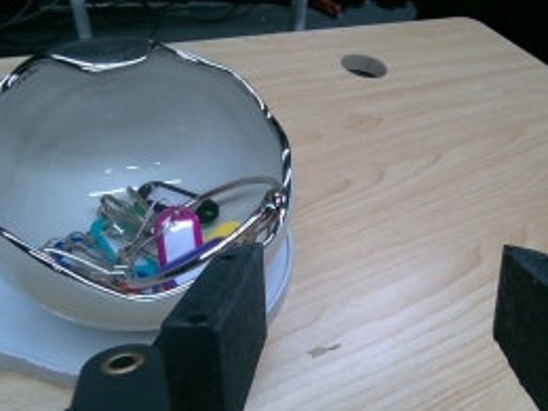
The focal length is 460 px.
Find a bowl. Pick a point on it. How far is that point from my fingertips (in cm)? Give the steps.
Where the fingertips would meet: pixel (379, 279), depth ≈ 11.2 cm
Bowl: pixel (125, 150), depth ≈ 24.8 cm
Ahead = object depth - fingertip depth = 24.8 - 11.2 = 13.6 cm
Right of the fingertips ≈ -12.5 cm
Down from the fingertips ≈ -6.2 cm
Distance = sqrt(ahead^2 + right^2 + down^2) = sqrt(13.6^2 + (-12.5)^2 + (-6.2)^2) = 19.5 cm
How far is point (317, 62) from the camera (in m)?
0.461
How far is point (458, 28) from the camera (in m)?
0.587
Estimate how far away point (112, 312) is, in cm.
17.7
